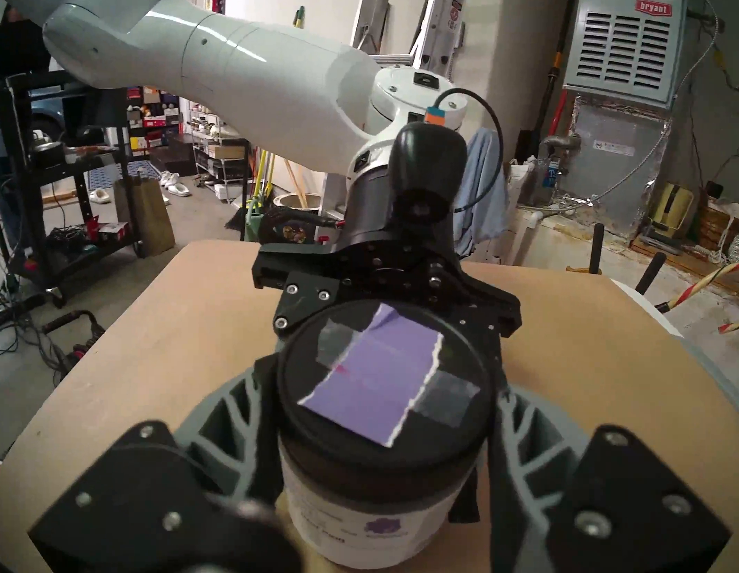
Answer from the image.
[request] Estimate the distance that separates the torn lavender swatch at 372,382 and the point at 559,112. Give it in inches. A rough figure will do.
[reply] 65 inches
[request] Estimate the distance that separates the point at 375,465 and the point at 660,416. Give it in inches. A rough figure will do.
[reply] 9 inches
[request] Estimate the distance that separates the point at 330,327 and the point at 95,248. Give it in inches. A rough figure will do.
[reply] 79 inches
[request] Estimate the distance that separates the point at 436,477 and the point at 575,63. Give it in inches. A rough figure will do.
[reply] 53 inches
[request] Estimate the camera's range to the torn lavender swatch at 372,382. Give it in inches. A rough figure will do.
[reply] 4 inches
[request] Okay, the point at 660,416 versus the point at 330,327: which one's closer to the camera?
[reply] The point at 330,327
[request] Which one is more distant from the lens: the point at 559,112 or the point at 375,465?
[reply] The point at 559,112
